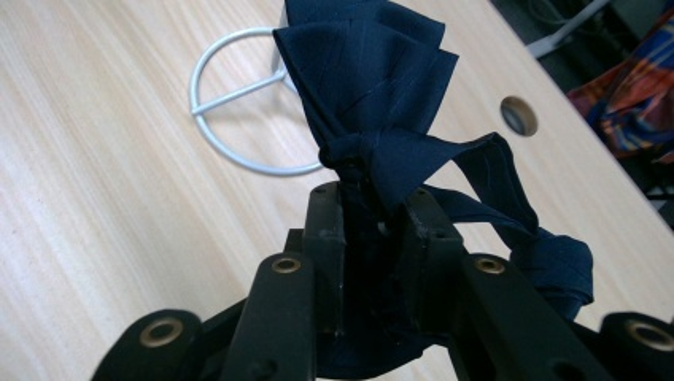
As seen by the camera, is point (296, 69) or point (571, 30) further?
point (571, 30)

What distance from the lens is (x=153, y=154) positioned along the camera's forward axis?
243 mm

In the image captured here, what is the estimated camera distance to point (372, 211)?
97 mm

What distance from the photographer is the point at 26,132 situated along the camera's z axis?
224 mm

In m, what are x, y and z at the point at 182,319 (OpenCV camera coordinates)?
(-0.027, 0.023, 0.060)

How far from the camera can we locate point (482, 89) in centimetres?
36.4

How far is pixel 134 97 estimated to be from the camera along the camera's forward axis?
251 millimetres

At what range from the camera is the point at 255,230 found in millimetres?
247

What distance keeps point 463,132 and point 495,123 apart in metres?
0.045

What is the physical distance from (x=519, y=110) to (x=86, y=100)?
15.76 inches

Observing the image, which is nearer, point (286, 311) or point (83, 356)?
point (286, 311)

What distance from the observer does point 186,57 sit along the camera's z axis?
272mm

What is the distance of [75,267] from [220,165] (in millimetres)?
108

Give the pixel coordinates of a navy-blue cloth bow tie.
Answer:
(374, 88)

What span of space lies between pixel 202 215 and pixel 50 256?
89 millimetres

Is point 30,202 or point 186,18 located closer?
point 30,202

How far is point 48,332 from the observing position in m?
0.195

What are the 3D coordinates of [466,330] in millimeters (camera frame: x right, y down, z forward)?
(27, 29, 71)
